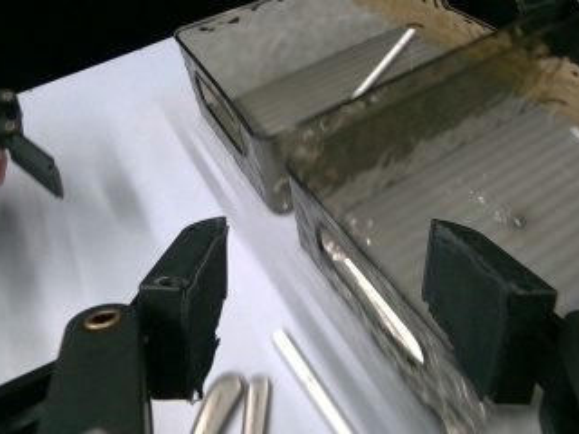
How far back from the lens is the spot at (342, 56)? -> The z-distance from the camera to the spot at (342, 56) is 16 in.
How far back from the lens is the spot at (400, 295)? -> The z-distance from the camera to the spot at (400, 295) is 6 in.
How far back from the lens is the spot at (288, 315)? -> The z-distance from the camera to the spot at (288, 315) is 9 in.
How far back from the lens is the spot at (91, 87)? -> The z-distance from the camera to the spot at (91, 87) is 16 in.
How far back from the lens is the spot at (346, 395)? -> The z-distance from the camera to the spot at (346, 395) is 8 in.
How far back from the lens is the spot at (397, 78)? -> The z-distance from the camera to the spot at (397, 78) is 10 in.
